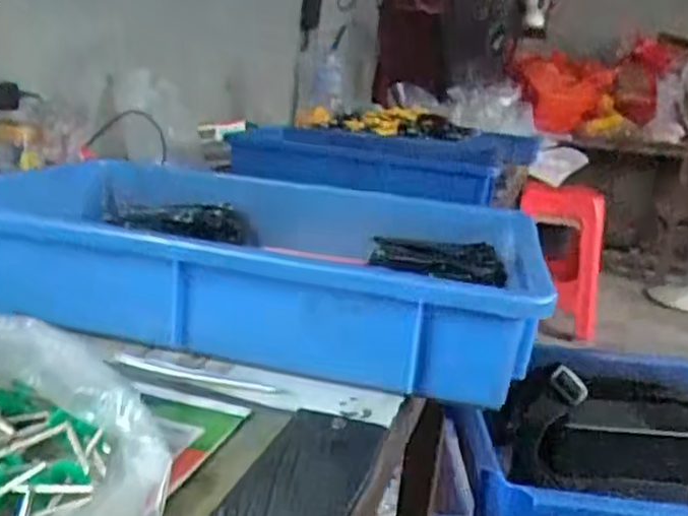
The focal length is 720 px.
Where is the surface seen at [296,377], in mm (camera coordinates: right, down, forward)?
(-30, 74, 445)

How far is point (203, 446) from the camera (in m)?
0.354

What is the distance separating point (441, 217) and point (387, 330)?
0.294m

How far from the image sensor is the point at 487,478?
0.483 m

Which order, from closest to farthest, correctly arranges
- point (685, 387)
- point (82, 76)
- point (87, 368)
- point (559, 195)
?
point (87, 368), point (685, 387), point (82, 76), point (559, 195)

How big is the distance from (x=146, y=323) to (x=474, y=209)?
34.5 cm

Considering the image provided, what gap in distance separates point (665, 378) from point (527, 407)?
0.188m

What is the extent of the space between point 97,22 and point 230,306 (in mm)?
1123

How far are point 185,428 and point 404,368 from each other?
0.134 meters

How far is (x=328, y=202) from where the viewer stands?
71.8 cm

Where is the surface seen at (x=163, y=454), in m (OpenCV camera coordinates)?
(-0.077, 0.084, 0.301)

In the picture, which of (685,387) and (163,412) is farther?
(685,387)

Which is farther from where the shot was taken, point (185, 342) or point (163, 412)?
point (185, 342)

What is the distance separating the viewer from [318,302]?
0.423m

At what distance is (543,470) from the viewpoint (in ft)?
1.996

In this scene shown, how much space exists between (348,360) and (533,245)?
0.271 m

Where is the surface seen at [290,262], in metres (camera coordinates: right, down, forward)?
(-0.031, 0.003, 0.415)

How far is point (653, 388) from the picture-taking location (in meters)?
0.698

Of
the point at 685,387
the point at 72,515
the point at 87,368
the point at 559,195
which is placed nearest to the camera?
the point at 72,515

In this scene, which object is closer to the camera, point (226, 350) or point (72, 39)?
point (226, 350)

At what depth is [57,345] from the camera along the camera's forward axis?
12.40 inches

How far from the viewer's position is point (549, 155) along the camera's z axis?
225.7cm

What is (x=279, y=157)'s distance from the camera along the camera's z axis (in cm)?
123.5
